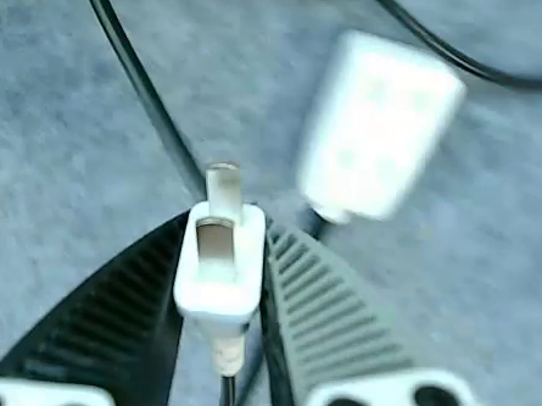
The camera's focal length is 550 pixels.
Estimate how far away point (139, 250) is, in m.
0.111
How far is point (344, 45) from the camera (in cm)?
15.6
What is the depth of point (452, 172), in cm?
17.4
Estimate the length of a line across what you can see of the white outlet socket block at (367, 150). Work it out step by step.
Physical size ≈ 5.7 cm
Endpoints: (338, 223), (410, 46)
Size in the image = √((410 - 338)² + (223 - 46)²) = 191 px
